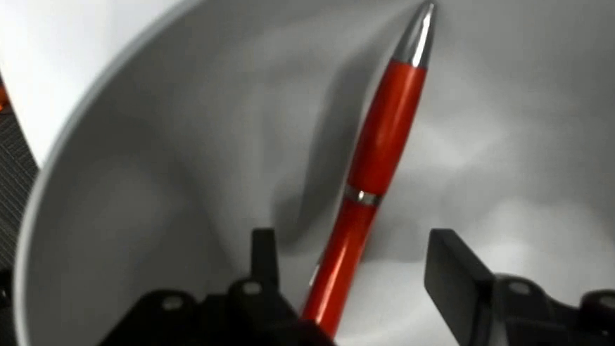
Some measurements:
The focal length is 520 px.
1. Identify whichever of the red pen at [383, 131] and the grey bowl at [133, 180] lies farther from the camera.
the red pen
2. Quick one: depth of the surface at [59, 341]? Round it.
11 cm
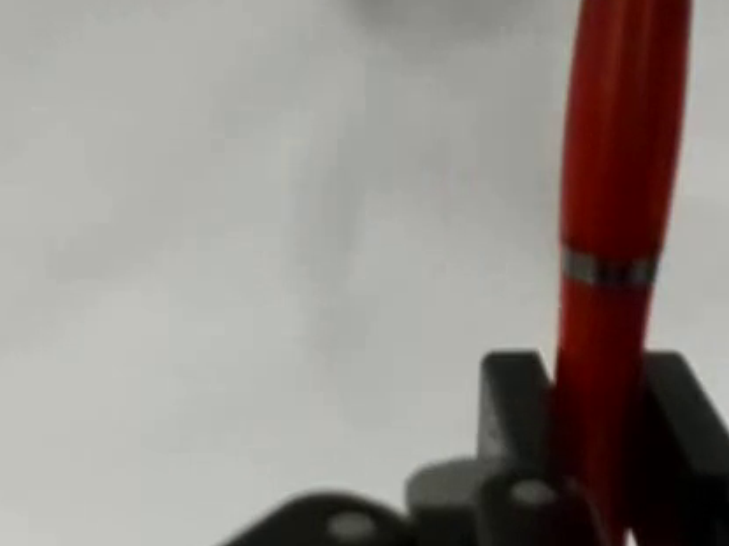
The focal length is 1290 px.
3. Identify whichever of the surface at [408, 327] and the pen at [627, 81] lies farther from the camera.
the surface at [408, 327]
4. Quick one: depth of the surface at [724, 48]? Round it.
27 cm
